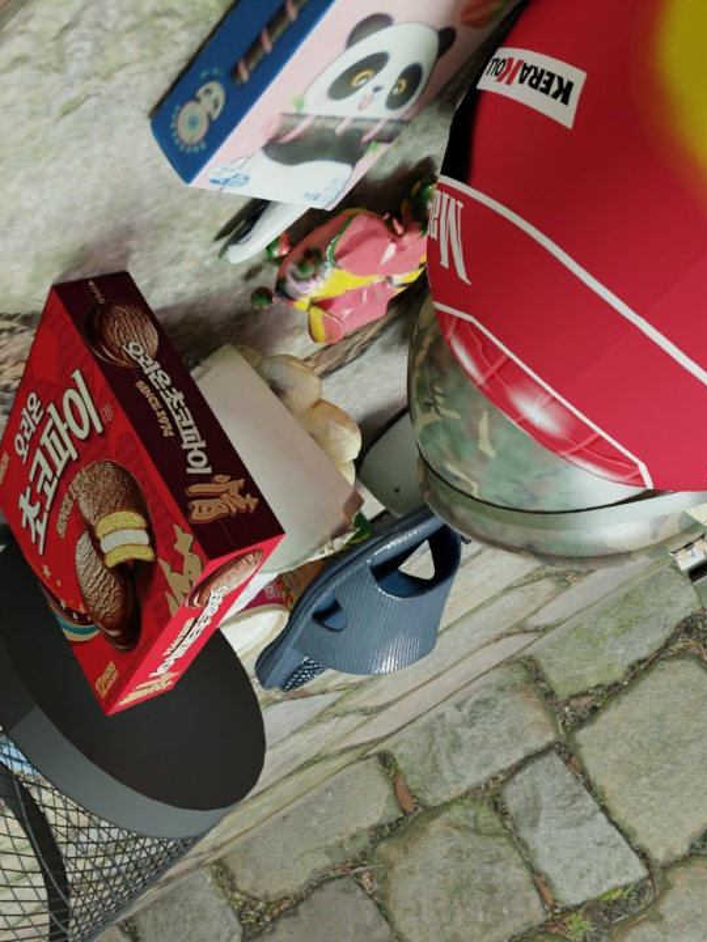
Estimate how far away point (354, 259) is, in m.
0.531
